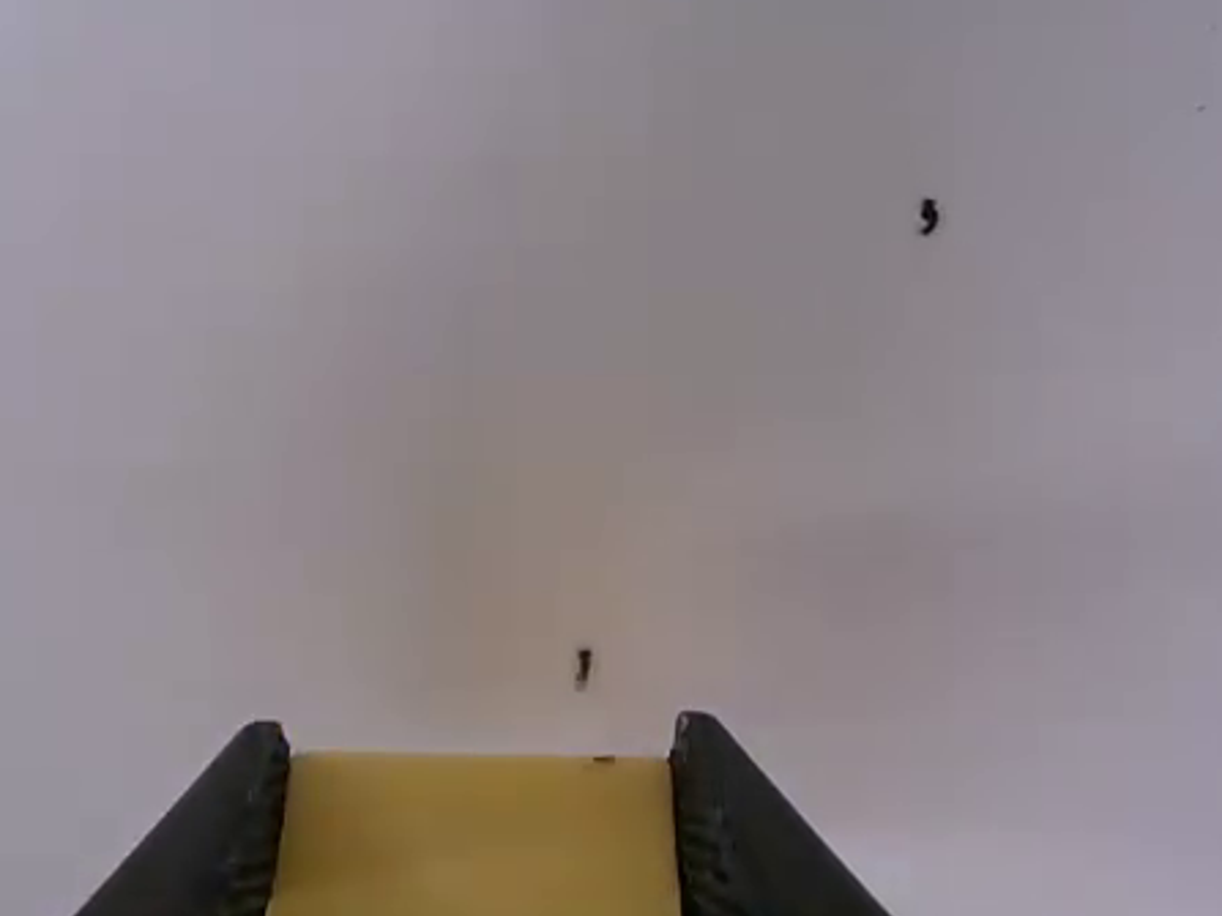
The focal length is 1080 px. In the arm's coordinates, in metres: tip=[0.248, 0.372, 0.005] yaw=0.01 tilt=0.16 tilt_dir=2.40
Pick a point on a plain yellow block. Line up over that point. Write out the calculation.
Plain yellow block: pixel (474, 881)
Where the gripper would land: (484, 780)
Error right in the picture ≈ 0.001 m
Error up in the picture ≈ 0.003 m
Picture right, in the arm's axes = (cos(yaw), sin(yaw)) = (cos(0.01), sin(0.01)) = (1.000, 0.010)
Picture up, in the arm's axes = (-sin(yaw), cos(yaw)) = (-0.010, 1.000)
Move = error right × picture right + error up × picture up = 0.001 × (1.000, 0.010) + 0.003 × (-0.010, 1.000) = (0.001, 0.003) m
New position = tip + move = (0.248, 0.372) + (0.001, 0.003) = (0.249, 0.375) m
Length of the move = √(0.001² + 0.003²) = 0.003 m
Already lined up (within 0.02 m)? 0.003 < 0.02, so yes
